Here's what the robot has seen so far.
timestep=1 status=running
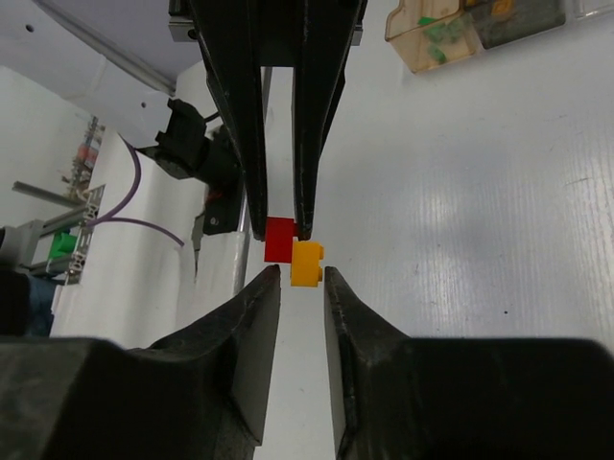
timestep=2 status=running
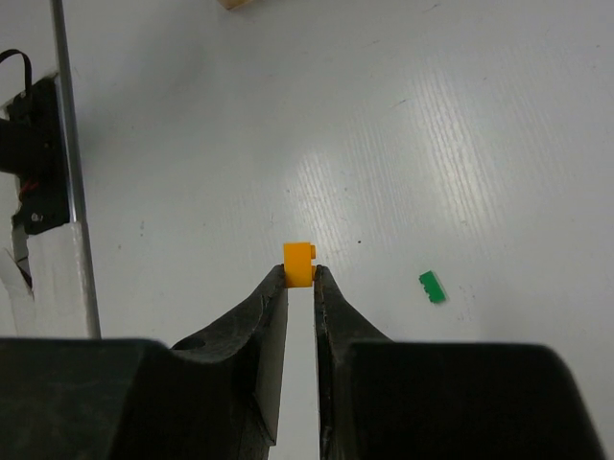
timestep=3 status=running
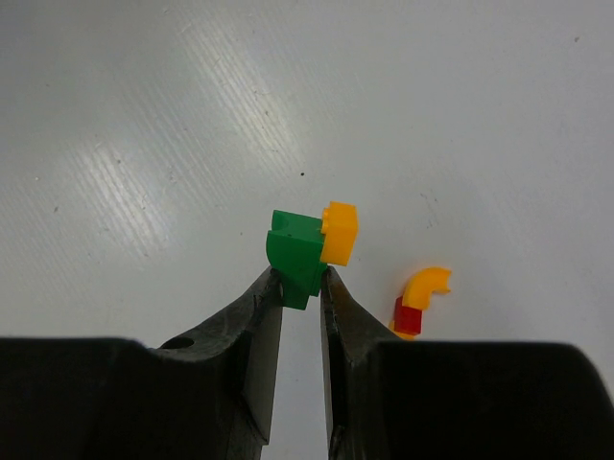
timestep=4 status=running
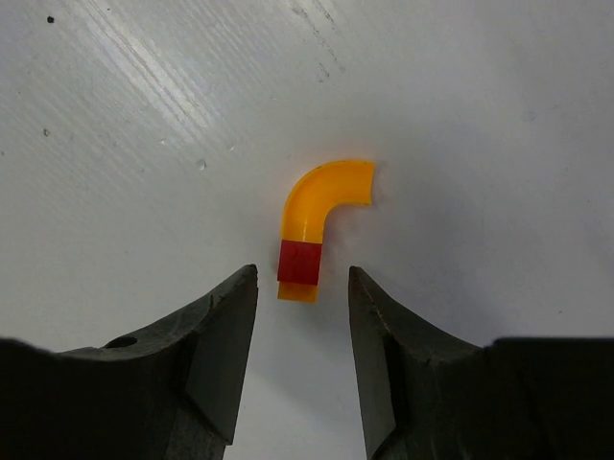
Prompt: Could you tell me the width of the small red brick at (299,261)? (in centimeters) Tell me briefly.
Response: Roughly 1.5 cm.

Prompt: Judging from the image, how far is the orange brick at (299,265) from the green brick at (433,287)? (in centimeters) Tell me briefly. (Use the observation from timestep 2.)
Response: ~19.0 cm

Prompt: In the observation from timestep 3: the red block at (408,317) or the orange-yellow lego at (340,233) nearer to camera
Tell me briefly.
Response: Pretty sure it's the orange-yellow lego.

